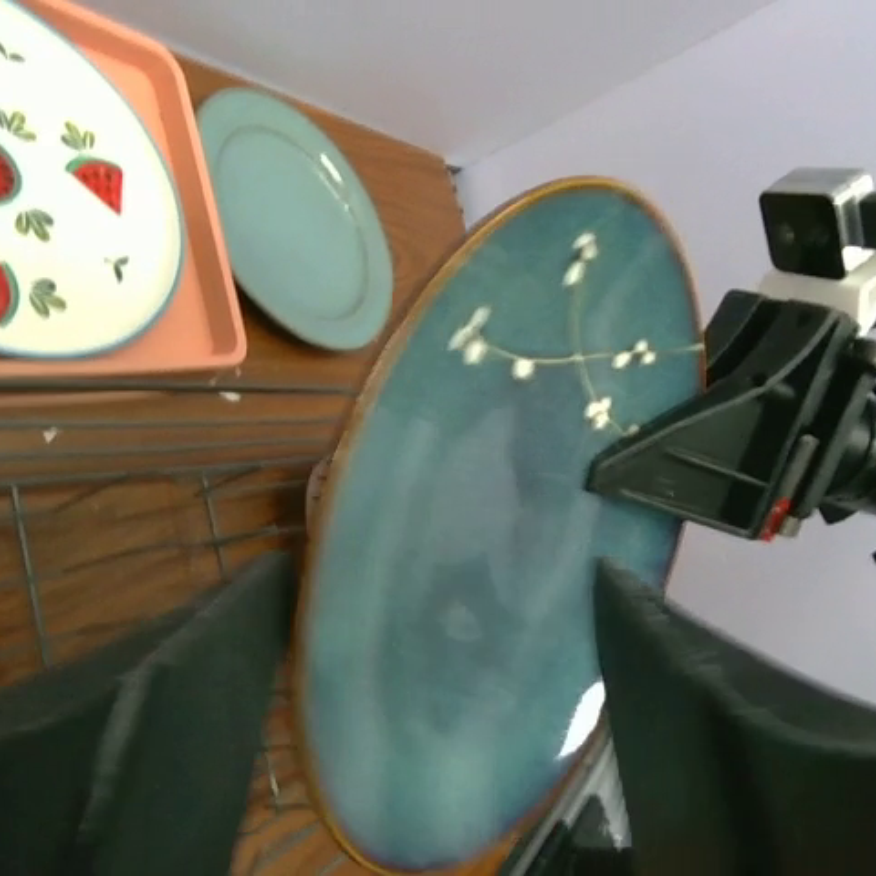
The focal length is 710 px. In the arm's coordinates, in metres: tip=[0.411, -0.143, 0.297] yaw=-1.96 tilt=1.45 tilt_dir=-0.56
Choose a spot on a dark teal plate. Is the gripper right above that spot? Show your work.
Dark teal plate: at (451, 692)
Going straight down, the gripper lands at: (378, 576)
Error right in the picture: about 0.055 m
Error up in the picture: about -0.014 m
Picture right, in the arm's axes = (cos(yaw), sin(yaw)) = (cos(-1.96), sin(-1.96)) = (-0.379, -0.925)
Picture up, in the arm's axes = (-sin(yaw), cos(yaw)) = (0.925, -0.379)
Move = error right * picture right + error up * picture up = 0.055 * (-0.379, -0.925) + (-0.014) * (0.925, -0.379) = (-0.034, -0.046) m
Goal = tip + move = (0.411, -0.143) + (-0.034, -0.046) = (0.377, -0.189) m
Distance to move = sqrt((-0.034)^2 + (-0.046)^2) = 0.057 m
Lined up (within 0.02 m)? 0.057 >= 0.02, so no
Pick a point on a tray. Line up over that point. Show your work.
Tray: at (199, 338)
Going straight down, the gripper lands at: (378, 576)
Error right in the picture: about 0.084 m (as if seen from straight overhead; perspective puts the point's pixel left of the landing spot)
Error up in the picture: about 0.229 m
Picture right, in the arm's axes = (cos(yaw), sin(yaw)) = (cos(-1.96), sin(-1.96)) = (-0.379, -0.925)
Picture up, in the arm's axes = (-sin(yaw), cos(yaw)) = (0.925, -0.379)
Move = error right * picture right + error up * picture up = 0.084 * (-0.379, -0.925) + 0.229 * (0.925, -0.379) = (0.180, -0.164) m
Goal = tip + move = (0.411, -0.143) + (0.180, -0.164) = (0.591, -0.307) m
Distance to move = sqrt(0.180^2 + (-0.164)^2) = 0.244 m
Lined up to begin with (within 0.02 m)? 0.244 >= 0.02, so no
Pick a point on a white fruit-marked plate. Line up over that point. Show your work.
White fruit-marked plate: at (33, 229)
Going straight down, the gripper lands at: (378, 576)
Error right in the picture: about -0.026 m
Error up in the picture: about 0.226 m
Picture right, in the arm's axes = (cos(yaw), sin(yaw)) = (cos(-1.96), sin(-1.96)) = (-0.379, -0.925)
Picture up, in the arm's axes = (-sin(yaw), cos(yaw)) = (0.925, -0.379)
Move = error right * picture right + error up * picture up = -0.026 * (-0.379, -0.925) + 0.226 * (0.925, -0.379) = (0.219, -0.062) m
Goal = tip + move = (0.411, -0.143) + (0.219, -0.062) = (0.630, -0.205) m
Distance to move = sqrt(0.219^2 + (-0.062)^2) = 0.228 m
Lined up to begin with (within 0.02 m)? 0.228 >= 0.02, so no
